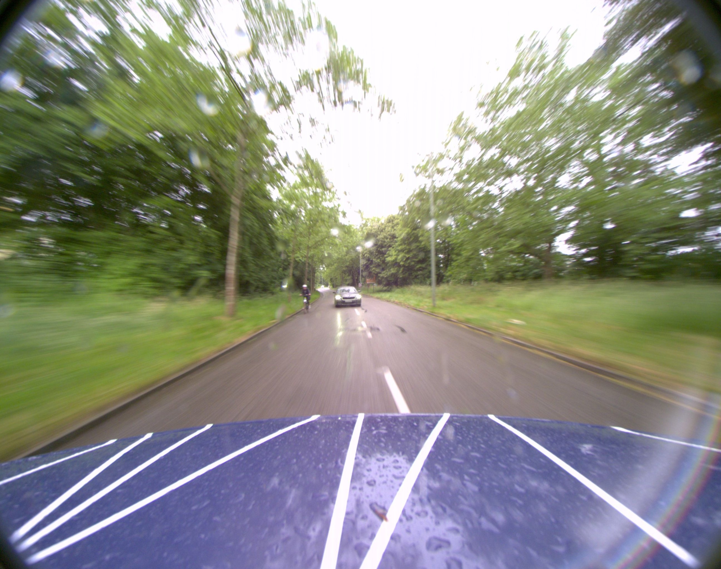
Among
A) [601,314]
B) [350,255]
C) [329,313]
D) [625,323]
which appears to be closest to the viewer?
[625,323]

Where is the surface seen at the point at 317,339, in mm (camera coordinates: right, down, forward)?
(-1388, 1650, 7948)

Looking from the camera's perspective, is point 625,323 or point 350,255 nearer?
point 625,323

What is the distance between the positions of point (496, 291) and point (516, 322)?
6.36 meters

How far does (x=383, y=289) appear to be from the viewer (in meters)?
43.1

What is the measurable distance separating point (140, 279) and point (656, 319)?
17.7m

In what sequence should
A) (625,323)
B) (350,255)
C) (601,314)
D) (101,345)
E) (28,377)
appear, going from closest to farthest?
(28,377)
(101,345)
(625,323)
(601,314)
(350,255)

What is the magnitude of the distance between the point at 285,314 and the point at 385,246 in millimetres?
27225

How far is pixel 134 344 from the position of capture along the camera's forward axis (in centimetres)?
613

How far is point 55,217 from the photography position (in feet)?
42.6

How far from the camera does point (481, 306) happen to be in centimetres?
1374

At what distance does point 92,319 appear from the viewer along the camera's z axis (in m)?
7.35

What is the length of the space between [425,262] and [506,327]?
2542 centimetres

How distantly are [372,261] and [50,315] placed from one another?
117 ft

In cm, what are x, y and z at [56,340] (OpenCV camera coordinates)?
(-701, 121, 580)

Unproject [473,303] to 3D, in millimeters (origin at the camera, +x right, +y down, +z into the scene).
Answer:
(6298, 893, 14252)

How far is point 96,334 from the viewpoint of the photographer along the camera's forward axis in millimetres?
6540

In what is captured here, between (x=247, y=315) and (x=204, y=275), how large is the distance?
2989 mm

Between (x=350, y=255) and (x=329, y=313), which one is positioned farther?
(x=350, y=255)

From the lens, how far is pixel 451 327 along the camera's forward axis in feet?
32.1

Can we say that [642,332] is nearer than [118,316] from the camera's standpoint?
Yes

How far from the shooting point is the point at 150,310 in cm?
858

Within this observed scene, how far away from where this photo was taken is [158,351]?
619 cm
